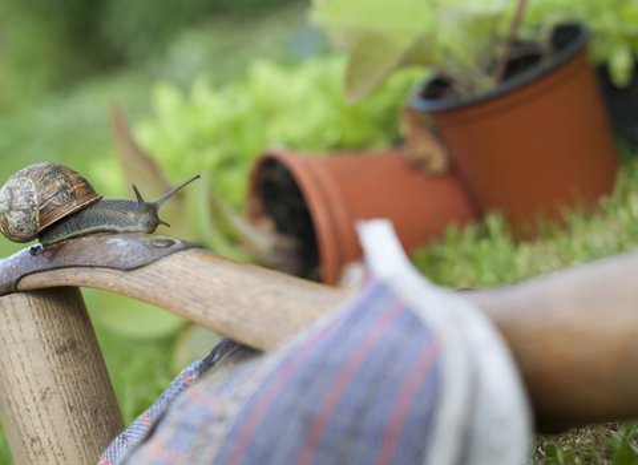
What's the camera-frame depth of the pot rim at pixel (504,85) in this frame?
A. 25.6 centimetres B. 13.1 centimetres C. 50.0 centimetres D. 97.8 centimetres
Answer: C. 50.0 centimetres
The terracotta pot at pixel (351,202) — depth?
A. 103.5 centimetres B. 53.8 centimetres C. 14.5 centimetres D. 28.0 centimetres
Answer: B. 53.8 centimetres
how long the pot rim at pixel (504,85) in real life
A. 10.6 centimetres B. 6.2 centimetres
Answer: A. 10.6 centimetres
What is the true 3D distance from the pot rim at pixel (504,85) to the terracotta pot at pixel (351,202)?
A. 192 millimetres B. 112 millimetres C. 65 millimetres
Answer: B. 112 millimetres
